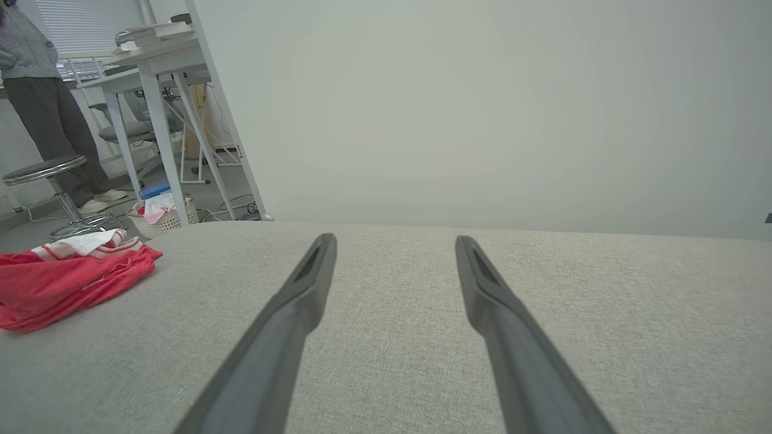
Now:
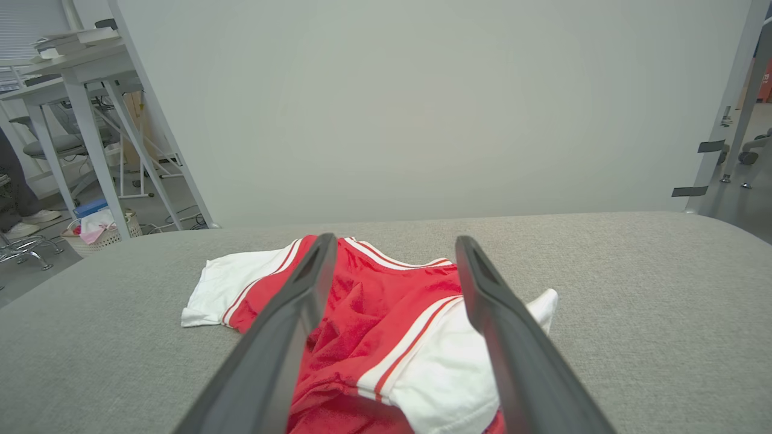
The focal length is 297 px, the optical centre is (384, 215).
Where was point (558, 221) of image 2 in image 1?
[645, 244]
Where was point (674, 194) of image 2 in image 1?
[770, 221]
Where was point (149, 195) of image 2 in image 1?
[206, 182]
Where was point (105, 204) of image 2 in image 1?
[167, 188]
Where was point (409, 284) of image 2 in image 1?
hidden
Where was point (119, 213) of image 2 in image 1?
[180, 198]
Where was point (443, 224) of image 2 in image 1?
[510, 237]
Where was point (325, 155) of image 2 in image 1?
[381, 154]
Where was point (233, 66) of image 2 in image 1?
[297, 62]
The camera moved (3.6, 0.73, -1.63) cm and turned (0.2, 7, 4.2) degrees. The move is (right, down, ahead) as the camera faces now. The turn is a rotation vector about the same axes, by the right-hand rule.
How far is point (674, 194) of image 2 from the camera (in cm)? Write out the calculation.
In image 1: (770, 221)
Lens distortion: too large to triangulate
Depth ≈ 58.3 cm
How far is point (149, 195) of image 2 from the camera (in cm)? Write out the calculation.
In image 1: (206, 182)
Lens distortion: small
With the camera's turn undone = (206, 182) rotated by (-0.2, -7, -4.2) degrees = (150, 196)
Shift in x = 150 - 149 = 1 px, too small to triangulate
Depth ≈ 206.7 cm
